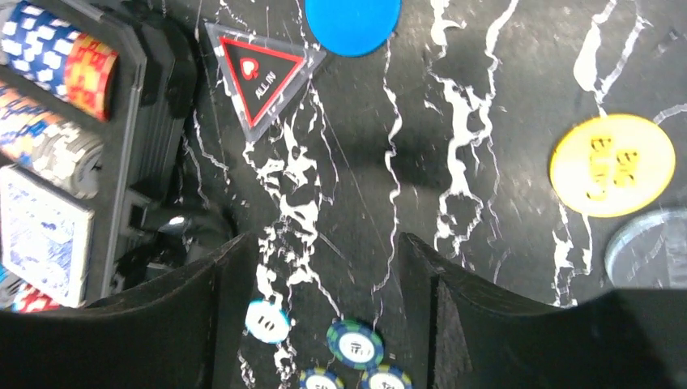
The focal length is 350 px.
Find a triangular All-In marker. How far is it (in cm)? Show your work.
Pixel: (268, 65)
Edges: (243, 128), (266, 37)
Size in pixels = √((266 - 243)² + (128 - 37)²) = 94 px
Physical size ≈ 5.3 cm
Distance from the camera = focal length · physical size / size in pixels = 350 · 5.3 / 94 = 19.7 cm
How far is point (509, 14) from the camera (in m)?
0.16
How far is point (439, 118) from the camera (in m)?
0.19
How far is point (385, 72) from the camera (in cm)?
18.8
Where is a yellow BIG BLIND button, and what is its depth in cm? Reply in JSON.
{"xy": [612, 170], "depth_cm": 16.8}
